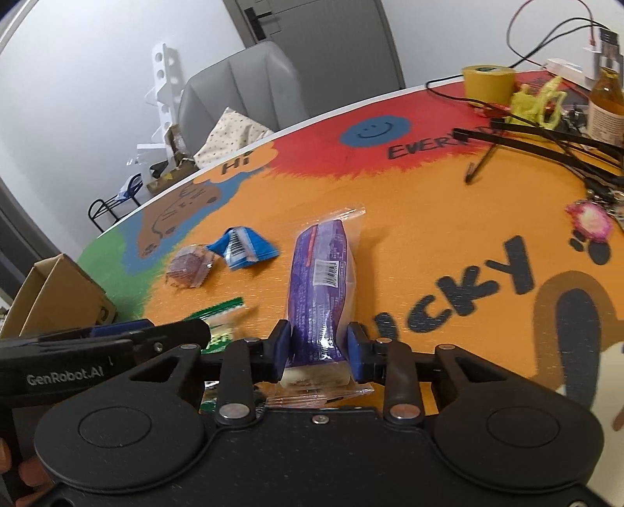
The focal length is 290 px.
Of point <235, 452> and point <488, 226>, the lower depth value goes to point <235, 452>.
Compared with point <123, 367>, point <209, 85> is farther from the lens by 76.0 cm.
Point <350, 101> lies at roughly 174.4 cm from the camera.
